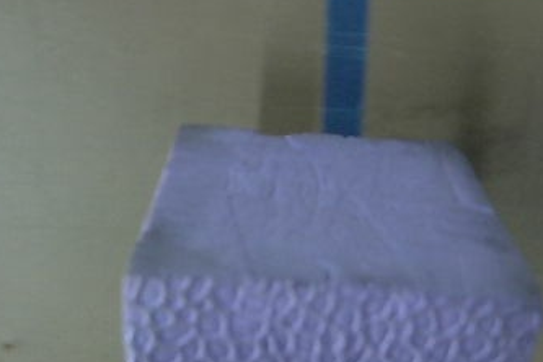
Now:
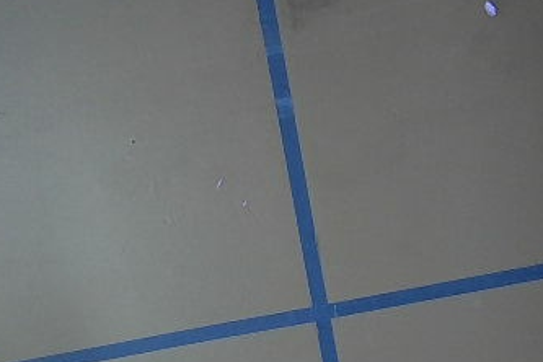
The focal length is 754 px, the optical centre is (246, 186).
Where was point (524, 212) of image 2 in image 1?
out of view
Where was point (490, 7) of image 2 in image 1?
out of view
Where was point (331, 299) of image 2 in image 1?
out of view
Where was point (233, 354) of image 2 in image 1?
out of view
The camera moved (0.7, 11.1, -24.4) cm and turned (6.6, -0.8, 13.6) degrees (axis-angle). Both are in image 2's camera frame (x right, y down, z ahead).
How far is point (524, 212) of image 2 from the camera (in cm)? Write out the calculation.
In image 1: out of view, so can't triangulate
Depth ≈ 46.3 cm
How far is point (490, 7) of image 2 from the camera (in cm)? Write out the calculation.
In image 1: out of view, so can't triangulate
Depth ≈ 43.4 cm
